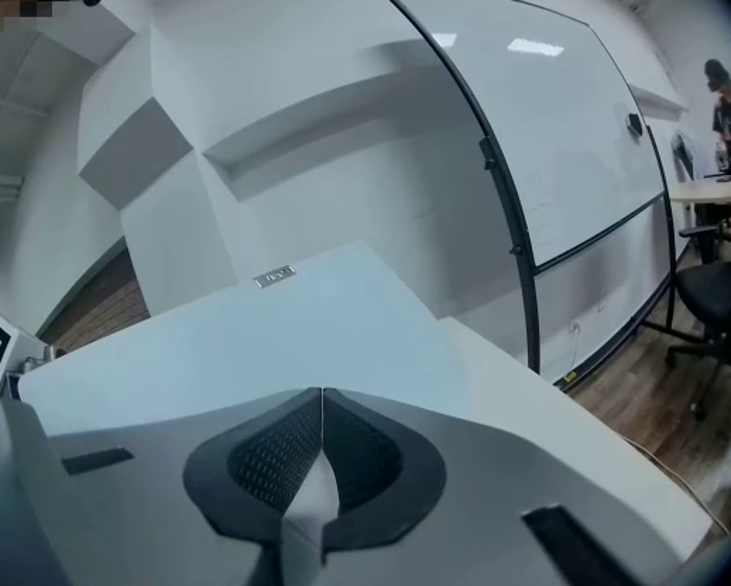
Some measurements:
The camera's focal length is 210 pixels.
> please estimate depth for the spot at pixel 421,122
63.6 cm
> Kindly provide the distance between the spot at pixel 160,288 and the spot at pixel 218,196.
36.1 cm
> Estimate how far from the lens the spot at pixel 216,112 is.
43.1 cm
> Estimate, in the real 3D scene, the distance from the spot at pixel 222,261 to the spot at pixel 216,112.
49.1 cm
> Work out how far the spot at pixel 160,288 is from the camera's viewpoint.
49.9 cm
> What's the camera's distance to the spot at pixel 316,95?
46.1 cm
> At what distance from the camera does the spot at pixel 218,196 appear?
50.9 cm
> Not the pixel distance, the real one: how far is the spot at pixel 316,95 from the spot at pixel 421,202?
46.9 cm
